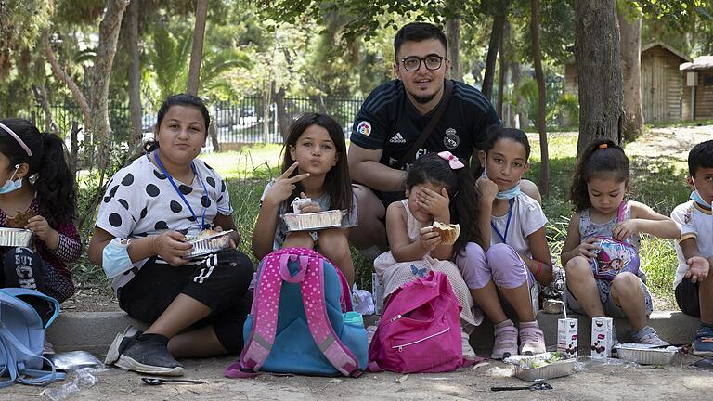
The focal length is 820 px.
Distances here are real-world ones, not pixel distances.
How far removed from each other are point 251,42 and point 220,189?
122 ft

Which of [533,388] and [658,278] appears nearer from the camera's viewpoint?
[533,388]

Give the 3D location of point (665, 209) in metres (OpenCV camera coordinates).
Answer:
(2.73, 0.08, 7.26)

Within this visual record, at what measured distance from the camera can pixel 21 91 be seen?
25844 millimetres

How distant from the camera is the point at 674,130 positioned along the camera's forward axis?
15.9 meters

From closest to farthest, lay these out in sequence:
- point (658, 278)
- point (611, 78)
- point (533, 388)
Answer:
1. point (533, 388)
2. point (658, 278)
3. point (611, 78)

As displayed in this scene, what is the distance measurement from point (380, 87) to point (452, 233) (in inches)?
58.0

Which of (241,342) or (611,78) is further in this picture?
(611,78)

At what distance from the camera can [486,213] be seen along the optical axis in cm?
417

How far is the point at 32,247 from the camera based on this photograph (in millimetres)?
3779

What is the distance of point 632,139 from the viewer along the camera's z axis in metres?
14.4

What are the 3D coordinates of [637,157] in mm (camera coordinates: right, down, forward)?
(4189, -644, 12227)

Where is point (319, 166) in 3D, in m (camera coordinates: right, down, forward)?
(-0.18, -0.17, 4.08)

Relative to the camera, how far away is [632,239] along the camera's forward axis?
4.35m

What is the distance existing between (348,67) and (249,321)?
28199mm

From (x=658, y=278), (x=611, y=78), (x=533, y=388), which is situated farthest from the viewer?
(x=611, y=78)

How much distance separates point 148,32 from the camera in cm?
1942

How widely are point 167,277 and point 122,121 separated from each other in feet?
78.3

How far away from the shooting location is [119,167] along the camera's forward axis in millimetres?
5805

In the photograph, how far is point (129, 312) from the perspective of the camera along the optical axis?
403 cm

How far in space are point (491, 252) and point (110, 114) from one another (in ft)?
80.6

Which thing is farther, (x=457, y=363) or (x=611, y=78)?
(x=611, y=78)

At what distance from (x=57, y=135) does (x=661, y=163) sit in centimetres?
931
